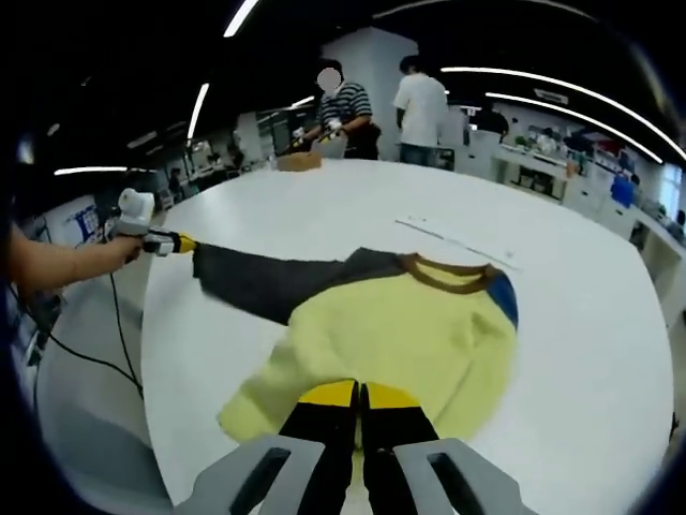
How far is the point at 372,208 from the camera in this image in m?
0.557

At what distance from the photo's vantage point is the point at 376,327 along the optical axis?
239 mm

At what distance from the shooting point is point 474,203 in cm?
54.9

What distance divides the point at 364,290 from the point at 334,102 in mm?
1642

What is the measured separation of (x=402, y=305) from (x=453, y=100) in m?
5.679

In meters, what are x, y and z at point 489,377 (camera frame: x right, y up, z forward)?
(0.119, -0.089, 0.162)

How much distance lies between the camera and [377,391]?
9.7 cm

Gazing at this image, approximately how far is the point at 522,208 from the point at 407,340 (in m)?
0.586

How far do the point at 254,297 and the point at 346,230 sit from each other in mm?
239

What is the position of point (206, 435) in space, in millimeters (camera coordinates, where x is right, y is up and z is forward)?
(-153, -164, 154)

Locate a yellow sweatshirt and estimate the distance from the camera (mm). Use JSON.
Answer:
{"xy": [403, 332], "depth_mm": 231}

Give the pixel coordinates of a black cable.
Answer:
(123, 329)

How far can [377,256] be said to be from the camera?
1.181ft

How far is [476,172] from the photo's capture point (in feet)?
6.107

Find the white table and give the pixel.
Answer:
(578, 322)

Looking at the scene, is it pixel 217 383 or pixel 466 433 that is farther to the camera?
pixel 217 383

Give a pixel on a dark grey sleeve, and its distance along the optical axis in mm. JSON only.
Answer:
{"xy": [267, 284], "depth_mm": 340}

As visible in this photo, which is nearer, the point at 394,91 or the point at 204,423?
the point at 204,423

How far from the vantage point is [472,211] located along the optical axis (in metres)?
0.498

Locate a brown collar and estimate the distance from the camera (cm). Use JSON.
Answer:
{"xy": [450, 277], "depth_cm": 30.1}

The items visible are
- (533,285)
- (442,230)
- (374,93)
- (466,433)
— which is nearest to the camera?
(466,433)

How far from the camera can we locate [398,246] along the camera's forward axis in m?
0.397
